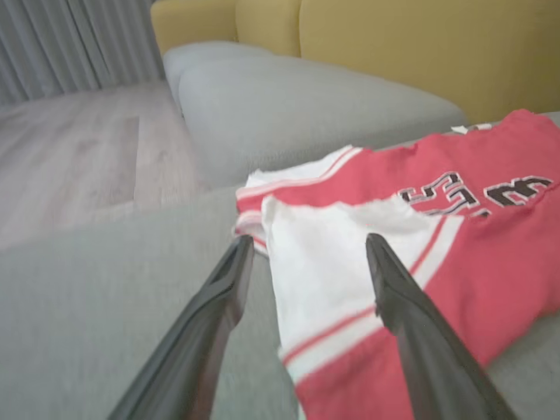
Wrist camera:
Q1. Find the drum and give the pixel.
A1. I can't spot any drum.

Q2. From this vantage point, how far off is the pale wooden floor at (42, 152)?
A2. The picture puts the pale wooden floor at (42, 152) at a depth of 1.59 m.

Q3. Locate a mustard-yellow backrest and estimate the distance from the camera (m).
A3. (450, 46), 0.65 m

